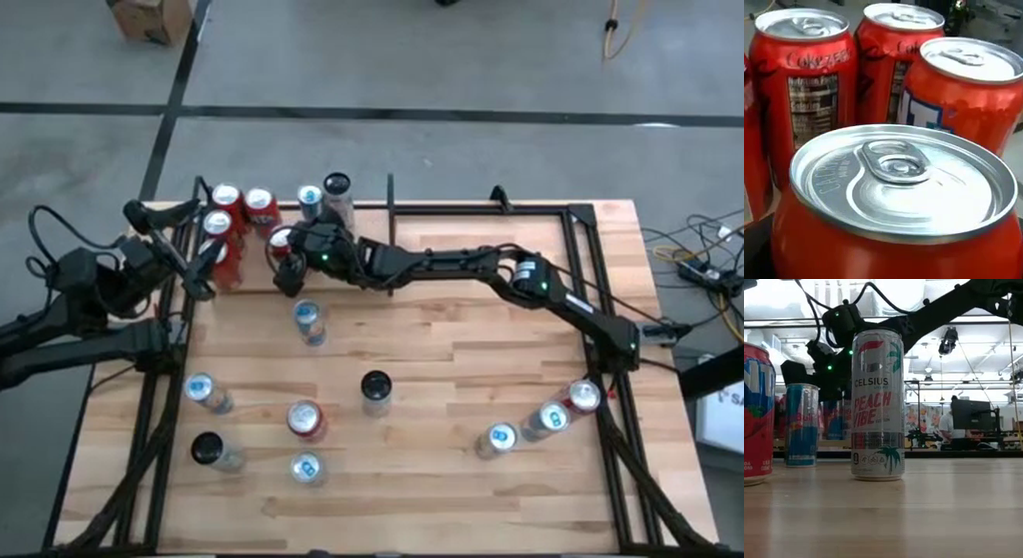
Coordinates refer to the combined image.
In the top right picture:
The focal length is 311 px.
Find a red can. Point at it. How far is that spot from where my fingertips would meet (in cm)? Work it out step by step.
Where the fingertips would meet: pixel (894, 222), depth ≈ 10.9 cm
Red can: pixel (900, 220), depth ≈ 6.4 cm
Ahead = object depth − fingertip depth = 6.4 − 10.9 = -4.5 cm
Right of the fingertips ≈ -0.3 cm
Down from the fingertips ≈ -0.8 cm
Total distance = √(ahead² + right² + down²) = √((-4.5)² + (-0.3)² + (-0.8)²) = 4.6 cm
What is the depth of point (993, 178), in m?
0.08
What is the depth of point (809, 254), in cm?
6.6
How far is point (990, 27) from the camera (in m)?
2.79
